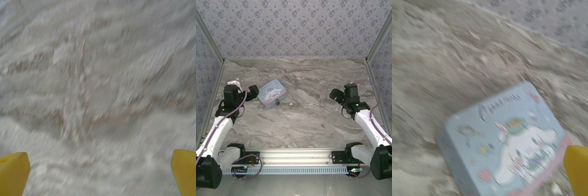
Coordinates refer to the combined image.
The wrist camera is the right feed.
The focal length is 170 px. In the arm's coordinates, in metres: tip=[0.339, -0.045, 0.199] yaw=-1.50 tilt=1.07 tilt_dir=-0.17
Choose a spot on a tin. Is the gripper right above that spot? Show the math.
Tin: at (507, 142)
Going straight down, the gripper lands at: (425, 182)
Gap right in the picture: about 0.089 m
Gap up in the picture: about 0.045 m
Picture right, in the arm's axes = (cos(yaw), sin(yaw)) = (cos(-1.50), sin(-1.50)) = (0.071, -0.997)
Picture up, in the arm's axes = (-sin(yaw), cos(yaw)) = (0.997, 0.071)
Move = gap right * picture right + gap up * picture up = 0.089 * (0.071, -0.997) + 0.045 * (0.997, 0.071) = (0.051, -0.086) m
New position = tip + move = (0.339, -0.045) + (0.051, -0.086) = (0.390, -0.131) m
Distance to move = sqrt(0.051^2 + (-0.086)^2) = 0.100 m
Lined up (within 0.02 m)? 0.100 >= 0.02, so no
